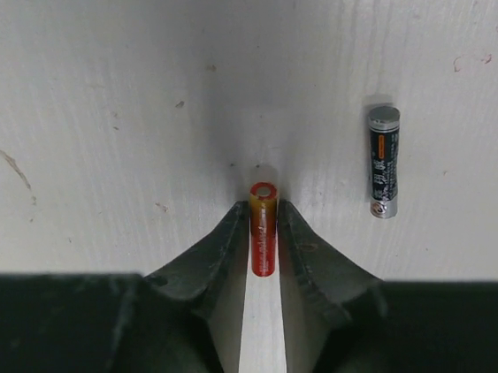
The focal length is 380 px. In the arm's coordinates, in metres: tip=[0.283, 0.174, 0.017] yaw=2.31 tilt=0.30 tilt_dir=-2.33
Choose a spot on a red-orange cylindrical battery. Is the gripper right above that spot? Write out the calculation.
Red-orange cylindrical battery: pixel (264, 198)
Where the gripper would land: (263, 209)
Gap right in the image ≈ 0.001 m
Gap up in the image ≈ 0.009 m
Image right, in the arm's axes = (cos(yaw), sin(yaw)) = (cos(2.31), sin(2.31)) = (-0.674, 0.739)
Image up, in the arm's axes = (-sin(yaw), cos(yaw)) = (-0.739, -0.674)
Move = gap right * image right + gap up * image up = 0.001 * (-0.674, 0.739) + 0.009 * (-0.739, -0.674) = (-0.007, -0.005) m
Goal = tip + move = (0.283, 0.174) + (-0.007, -0.005) = (0.276, 0.169) m
Length of the move = sqrt((-0.007)^2 + (-0.005)^2) = 0.009 m
Lined up (within 0.02 m)? 0.009 < 0.02, so yes
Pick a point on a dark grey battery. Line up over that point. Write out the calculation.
Dark grey battery: pixel (384, 114)
Where the gripper would land: (263, 209)
Gap right in the image ≈ 0.040 m
Gap up in the image ≈ 0.042 m
Image right, in the arm's axes = (cos(yaw), sin(yaw)) = (cos(2.31), sin(2.31)) = (-0.674, 0.739)
Image up, in the arm's axes = (-sin(yaw), cos(yaw)) = (-0.739, -0.674)
Move = gap right * image right + gap up * image up = 0.040 * (-0.674, 0.739) + 0.042 * (-0.739, -0.674) = (-0.058, 0.001) m
Goal = tip + move = (0.283, 0.174) + (-0.058, 0.001) = (0.225, 0.175) m
Length of the move = sqrt((-0.058)^2 + 0.001^2) = 0.058 m
Lined up before the move (within 0.02 m)? 0.058 >= 0.02, so no
